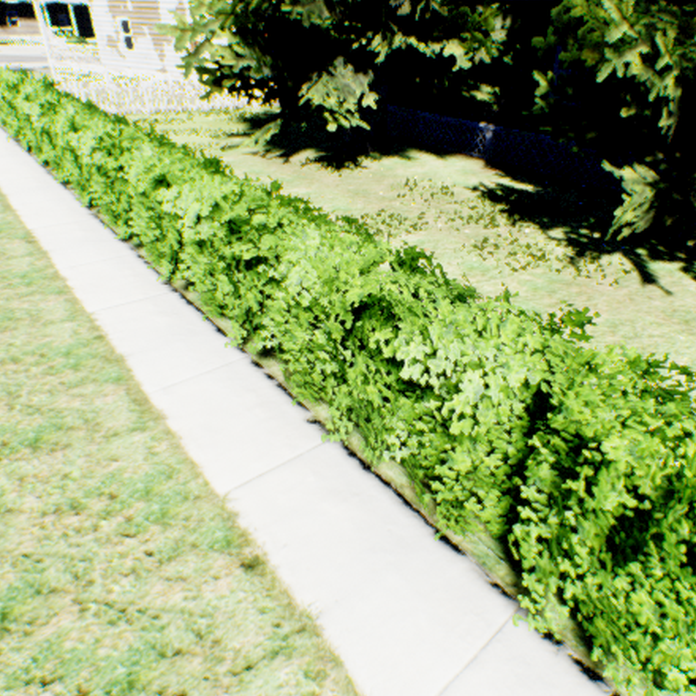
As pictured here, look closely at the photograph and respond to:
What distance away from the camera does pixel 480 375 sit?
11.1ft

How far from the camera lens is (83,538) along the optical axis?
4.16 meters

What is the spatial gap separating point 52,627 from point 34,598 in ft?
0.98

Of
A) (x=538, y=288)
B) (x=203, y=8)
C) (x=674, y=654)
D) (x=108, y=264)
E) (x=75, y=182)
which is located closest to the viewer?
(x=674, y=654)

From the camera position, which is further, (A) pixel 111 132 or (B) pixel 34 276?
(A) pixel 111 132

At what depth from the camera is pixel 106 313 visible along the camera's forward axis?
7.16 metres

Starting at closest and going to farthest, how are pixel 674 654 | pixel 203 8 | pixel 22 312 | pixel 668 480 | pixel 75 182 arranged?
pixel 668 480 → pixel 674 654 → pixel 22 312 → pixel 75 182 → pixel 203 8

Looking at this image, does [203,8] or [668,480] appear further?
[203,8]

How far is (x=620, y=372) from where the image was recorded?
286cm

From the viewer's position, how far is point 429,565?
382cm

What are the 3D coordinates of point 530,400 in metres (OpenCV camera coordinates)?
(1.20, 0.34, 3.22)

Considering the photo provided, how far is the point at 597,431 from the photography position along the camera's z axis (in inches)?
104

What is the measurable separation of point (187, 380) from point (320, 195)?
7711 millimetres

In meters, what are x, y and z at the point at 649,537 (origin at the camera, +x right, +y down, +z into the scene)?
(1.60, 1.00, 2.58)

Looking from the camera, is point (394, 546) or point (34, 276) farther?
point (34, 276)

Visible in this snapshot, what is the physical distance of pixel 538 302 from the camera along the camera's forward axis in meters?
7.54

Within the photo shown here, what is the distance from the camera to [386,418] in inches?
164

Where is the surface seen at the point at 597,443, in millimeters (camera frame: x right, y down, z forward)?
(1368, 523, 2667)

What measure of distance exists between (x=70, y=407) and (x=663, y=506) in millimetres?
5342

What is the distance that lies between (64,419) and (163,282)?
10.3 ft

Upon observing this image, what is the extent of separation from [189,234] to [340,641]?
4.66 m

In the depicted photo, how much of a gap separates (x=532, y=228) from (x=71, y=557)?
964 centimetres

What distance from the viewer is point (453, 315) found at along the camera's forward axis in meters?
3.54
